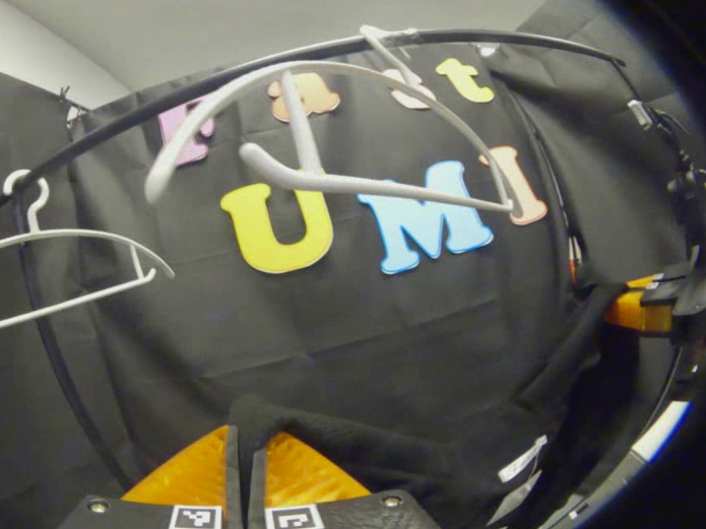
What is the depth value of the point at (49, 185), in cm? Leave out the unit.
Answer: 67.8
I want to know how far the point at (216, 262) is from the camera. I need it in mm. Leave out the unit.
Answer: 829
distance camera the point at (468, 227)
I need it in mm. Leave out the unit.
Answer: 918
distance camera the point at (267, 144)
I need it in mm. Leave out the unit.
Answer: 926
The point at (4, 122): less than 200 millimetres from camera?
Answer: nope
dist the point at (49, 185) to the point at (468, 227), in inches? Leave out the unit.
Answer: 52.7
